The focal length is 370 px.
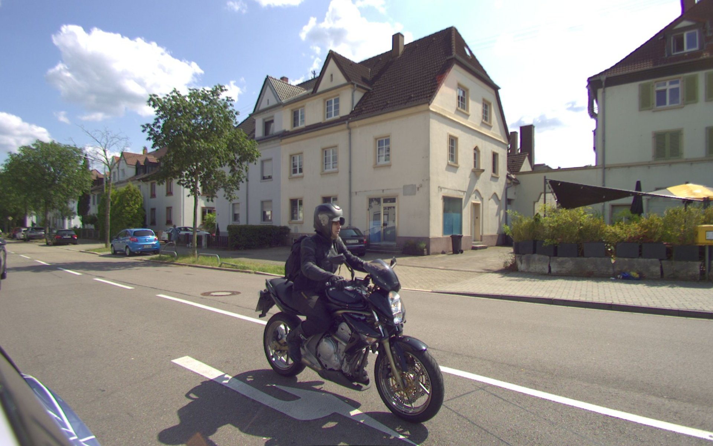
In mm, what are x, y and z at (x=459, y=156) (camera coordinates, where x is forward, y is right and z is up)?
(20350, 5960, 3469)

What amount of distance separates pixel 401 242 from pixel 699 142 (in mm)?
17848

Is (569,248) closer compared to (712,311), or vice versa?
(712,311)

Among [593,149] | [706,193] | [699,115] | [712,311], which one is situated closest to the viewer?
[712,311]

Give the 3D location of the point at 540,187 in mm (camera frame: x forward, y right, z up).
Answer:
(25888, 13211, 2299)

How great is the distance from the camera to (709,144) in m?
20.5

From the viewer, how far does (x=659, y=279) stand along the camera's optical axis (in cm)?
972

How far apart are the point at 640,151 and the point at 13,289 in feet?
97.2

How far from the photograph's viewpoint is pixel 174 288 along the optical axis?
30.5 ft

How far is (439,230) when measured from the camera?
18681 mm

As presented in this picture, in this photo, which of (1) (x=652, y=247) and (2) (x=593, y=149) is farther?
(2) (x=593, y=149)

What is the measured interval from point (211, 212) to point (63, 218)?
137ft

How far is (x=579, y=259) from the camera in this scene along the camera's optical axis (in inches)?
425

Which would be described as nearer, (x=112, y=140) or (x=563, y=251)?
(x=563, y=251)

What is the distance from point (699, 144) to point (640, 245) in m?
16.5

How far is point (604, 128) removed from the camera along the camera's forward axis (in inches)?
925

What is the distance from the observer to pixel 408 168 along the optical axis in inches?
741

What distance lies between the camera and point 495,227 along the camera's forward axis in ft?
79.5

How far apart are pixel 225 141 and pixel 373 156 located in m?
7.77

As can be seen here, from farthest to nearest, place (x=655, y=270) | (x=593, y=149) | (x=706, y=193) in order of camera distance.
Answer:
(x=593, y=149) > (x=706, y=193) > (x=655, y=270)

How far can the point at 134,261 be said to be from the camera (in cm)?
1819

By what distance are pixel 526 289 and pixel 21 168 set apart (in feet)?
153

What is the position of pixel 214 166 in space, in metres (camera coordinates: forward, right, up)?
(17.97, -6.60, 2.60)
